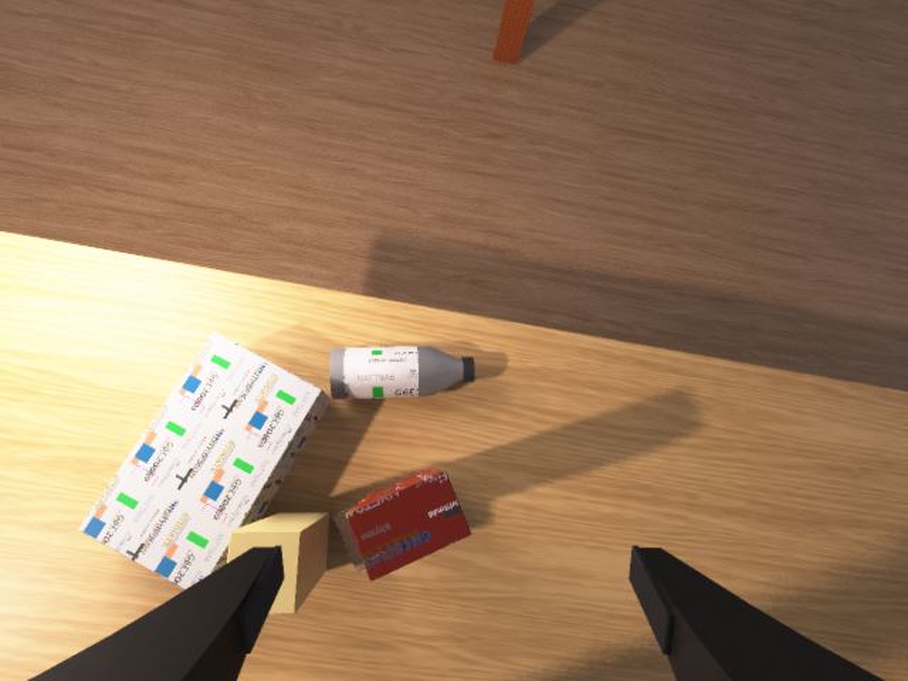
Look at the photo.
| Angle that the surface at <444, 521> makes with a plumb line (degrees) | 90 |
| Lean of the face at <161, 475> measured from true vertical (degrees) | 90 |
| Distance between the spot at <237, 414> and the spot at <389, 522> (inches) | 10 |
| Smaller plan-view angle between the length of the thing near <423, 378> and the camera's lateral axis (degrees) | 3 |
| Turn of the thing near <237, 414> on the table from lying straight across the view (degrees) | 62 |
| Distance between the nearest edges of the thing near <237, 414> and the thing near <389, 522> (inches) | 4 |
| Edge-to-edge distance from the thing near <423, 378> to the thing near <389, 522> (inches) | 3 |
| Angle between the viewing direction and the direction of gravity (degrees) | 15 |
